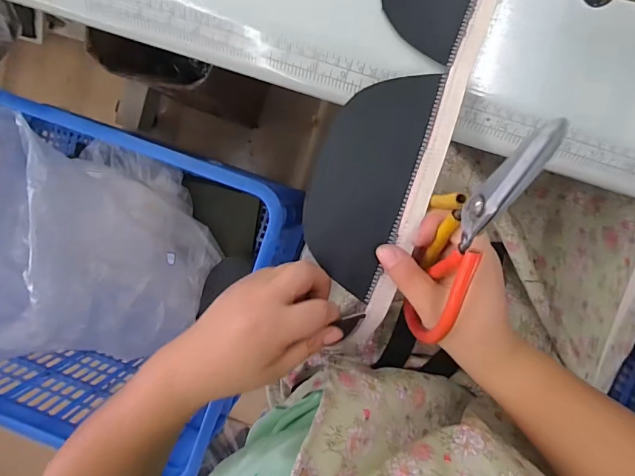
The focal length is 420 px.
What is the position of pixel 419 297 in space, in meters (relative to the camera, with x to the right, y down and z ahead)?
(0.070, 0.041, 0.285)

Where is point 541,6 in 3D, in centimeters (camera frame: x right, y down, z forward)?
(16.5, -17.1, 30.8)

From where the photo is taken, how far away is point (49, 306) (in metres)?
0.584

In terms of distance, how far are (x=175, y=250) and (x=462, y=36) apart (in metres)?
0.614

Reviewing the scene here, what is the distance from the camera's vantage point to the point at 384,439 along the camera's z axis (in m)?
0.313

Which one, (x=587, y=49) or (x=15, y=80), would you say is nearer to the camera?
(x=587, y=49)

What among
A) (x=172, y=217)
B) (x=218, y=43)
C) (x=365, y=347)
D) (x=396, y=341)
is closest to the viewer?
(x=218, y=43)

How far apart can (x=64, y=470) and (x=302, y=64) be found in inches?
14.81

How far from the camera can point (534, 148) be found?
19.0 centimetres

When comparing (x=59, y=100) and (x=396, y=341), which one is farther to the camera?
(x=59, y=100)

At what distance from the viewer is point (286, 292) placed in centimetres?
29.3

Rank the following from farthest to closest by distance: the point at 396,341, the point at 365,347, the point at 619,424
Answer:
the point at 365,347 → the point at 396,341 → the point at 619,424

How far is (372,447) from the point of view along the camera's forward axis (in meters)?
0.301

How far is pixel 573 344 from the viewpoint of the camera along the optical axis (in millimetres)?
458

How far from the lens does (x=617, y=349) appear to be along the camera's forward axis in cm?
46.7

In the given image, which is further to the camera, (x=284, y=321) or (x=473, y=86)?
(x=473, y=86)

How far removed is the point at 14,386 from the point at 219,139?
73.7 centimetres

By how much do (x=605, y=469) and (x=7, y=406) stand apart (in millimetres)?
692

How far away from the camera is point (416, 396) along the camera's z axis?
33.9 cm

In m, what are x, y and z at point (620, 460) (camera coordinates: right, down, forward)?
(0.204, 0.150, 0.281)

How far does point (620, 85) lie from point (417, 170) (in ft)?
0.538

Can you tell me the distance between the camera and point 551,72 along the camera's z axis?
1.026ft

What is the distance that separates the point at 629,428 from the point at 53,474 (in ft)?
1.430
